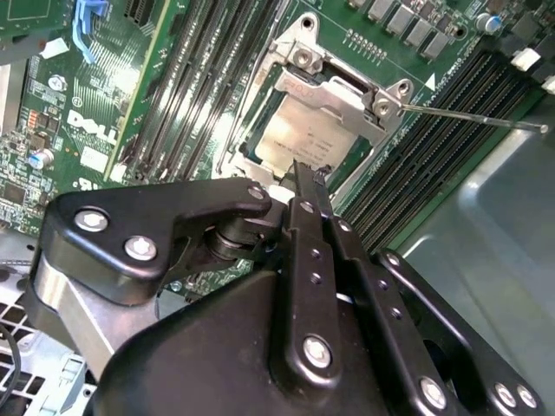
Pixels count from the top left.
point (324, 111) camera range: 166 mm
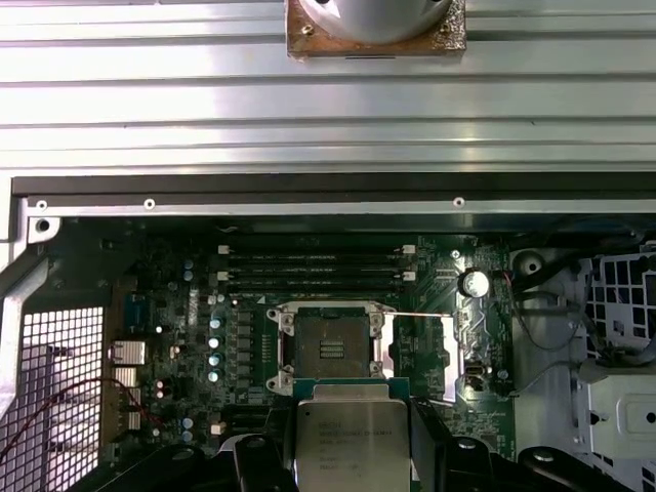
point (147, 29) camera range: 364 mm
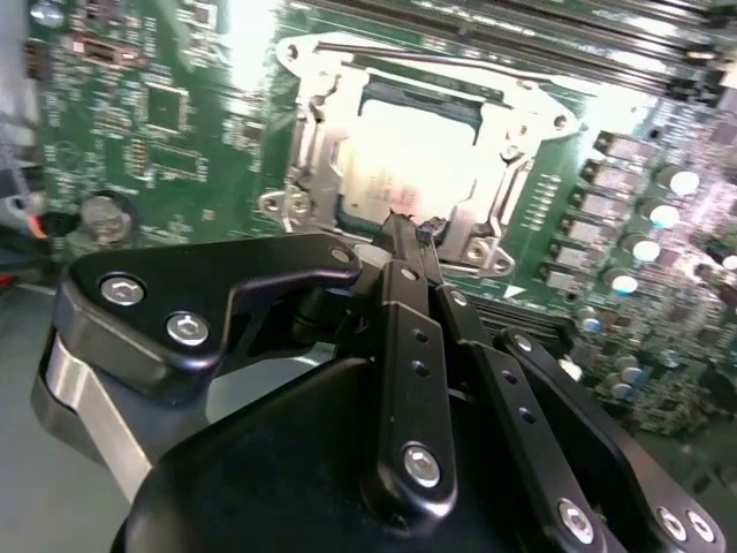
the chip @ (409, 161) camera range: 159 mm
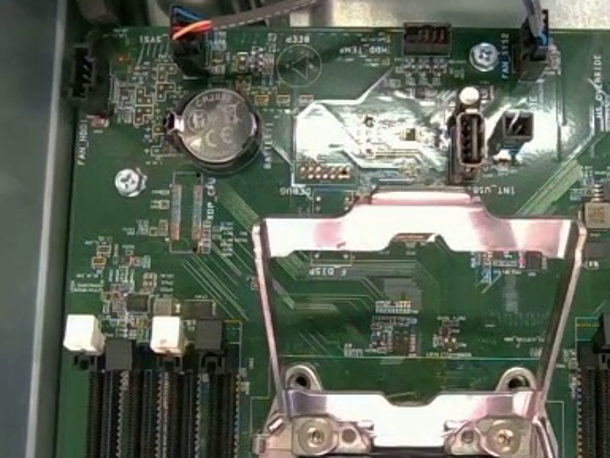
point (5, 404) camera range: 150 mm
